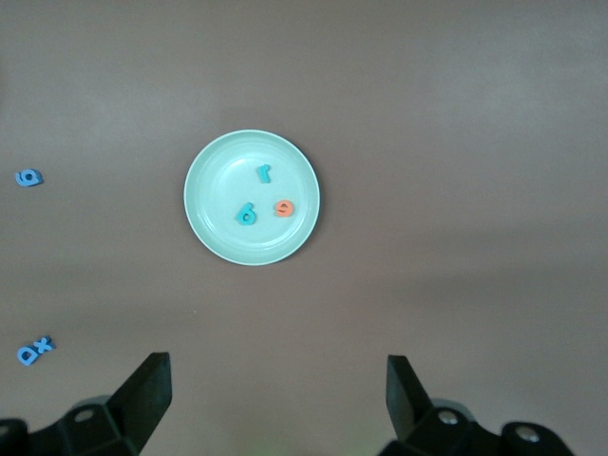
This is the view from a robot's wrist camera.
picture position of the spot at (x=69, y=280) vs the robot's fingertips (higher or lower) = Higher
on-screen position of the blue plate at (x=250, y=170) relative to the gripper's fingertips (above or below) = Above
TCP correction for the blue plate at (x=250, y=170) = Left: 6.9 centimeters / up: 10.2 centimeters
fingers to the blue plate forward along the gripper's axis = 39.9 centimeters
